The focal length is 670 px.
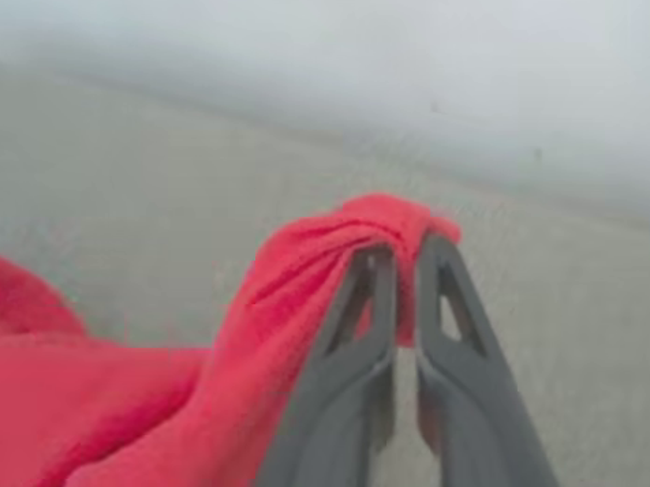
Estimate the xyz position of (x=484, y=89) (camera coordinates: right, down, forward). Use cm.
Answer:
(11.8, -11.5, 48.7)

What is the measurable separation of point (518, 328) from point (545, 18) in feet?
0.674

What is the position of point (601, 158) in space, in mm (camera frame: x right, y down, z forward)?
(206, -63, 478)

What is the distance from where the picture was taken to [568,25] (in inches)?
15.97

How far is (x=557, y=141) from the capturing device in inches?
19.19

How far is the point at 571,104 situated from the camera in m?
0.453

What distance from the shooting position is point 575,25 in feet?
1.323

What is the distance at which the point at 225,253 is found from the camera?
1.314 feet

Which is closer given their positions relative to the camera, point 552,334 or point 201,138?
point 552,334

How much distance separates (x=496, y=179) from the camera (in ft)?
1.831

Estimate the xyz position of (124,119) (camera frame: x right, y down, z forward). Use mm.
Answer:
(-140, -89, 495)

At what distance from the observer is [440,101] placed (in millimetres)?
520

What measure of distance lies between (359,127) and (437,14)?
0.161m

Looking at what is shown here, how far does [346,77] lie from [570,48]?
7.86 inches

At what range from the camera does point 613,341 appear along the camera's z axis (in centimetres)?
33.3

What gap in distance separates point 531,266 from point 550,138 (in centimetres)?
16.0

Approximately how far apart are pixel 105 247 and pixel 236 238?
0.075 m

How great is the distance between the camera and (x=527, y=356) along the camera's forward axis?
332 millimetres

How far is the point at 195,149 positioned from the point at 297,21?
14.8 cm
